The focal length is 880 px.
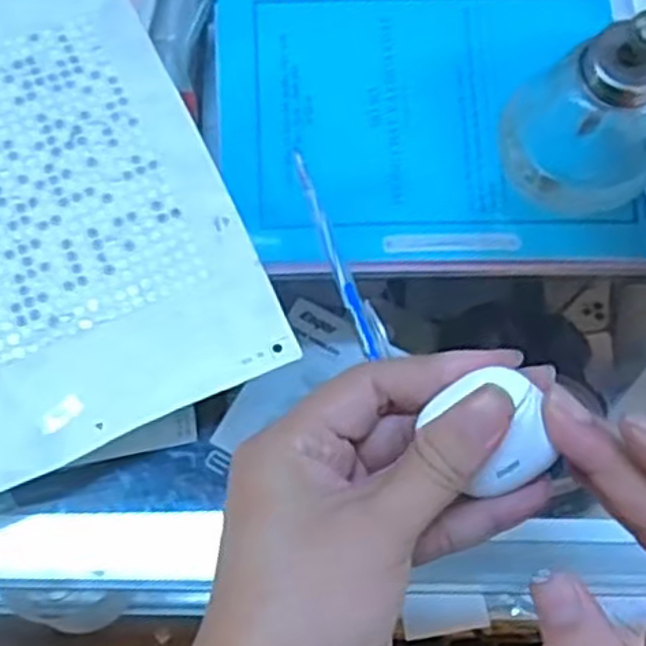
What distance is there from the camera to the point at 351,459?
317mm

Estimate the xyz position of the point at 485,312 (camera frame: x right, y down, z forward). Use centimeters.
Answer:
(12.8, -0.5, 73.5)

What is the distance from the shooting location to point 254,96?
0.620m

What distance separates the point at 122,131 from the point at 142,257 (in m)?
0.068

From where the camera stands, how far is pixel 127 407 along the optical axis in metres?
0.418

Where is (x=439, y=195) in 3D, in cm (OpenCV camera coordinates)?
(7.3, -7.9, 60.4)

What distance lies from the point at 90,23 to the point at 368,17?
0.755ft

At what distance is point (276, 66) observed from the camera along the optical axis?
630mm

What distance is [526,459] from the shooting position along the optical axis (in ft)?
1.023

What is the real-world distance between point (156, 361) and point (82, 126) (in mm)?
128

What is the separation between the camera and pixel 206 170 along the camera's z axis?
1.482ft

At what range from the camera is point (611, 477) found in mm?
300

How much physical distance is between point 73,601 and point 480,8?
535mm

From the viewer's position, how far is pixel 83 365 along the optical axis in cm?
41.6

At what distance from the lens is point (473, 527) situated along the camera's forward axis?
12.62 inches

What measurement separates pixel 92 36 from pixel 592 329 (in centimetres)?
50.3

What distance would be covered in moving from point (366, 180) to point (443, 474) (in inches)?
13.44

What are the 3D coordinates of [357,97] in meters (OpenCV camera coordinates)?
(0.020, -0.147, 0.628)
